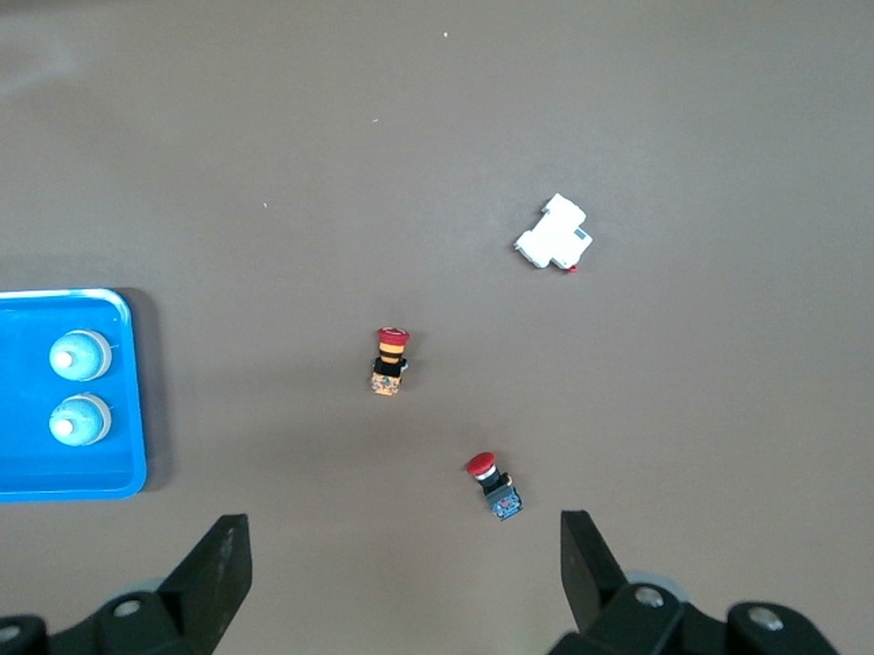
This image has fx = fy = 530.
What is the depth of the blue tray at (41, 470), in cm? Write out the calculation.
Real size ≈ 26.1 cm
Opposite edges: (73, 289), (73, 498)
Size in pixels = 498 − 289 = 209 px
Depth = focal length × real size ÷ size in pixels = 530 × 26.1 ÷ 209 = 66.2 cm
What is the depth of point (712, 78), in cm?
61.2
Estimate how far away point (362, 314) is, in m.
0.653
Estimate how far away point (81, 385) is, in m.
0.669
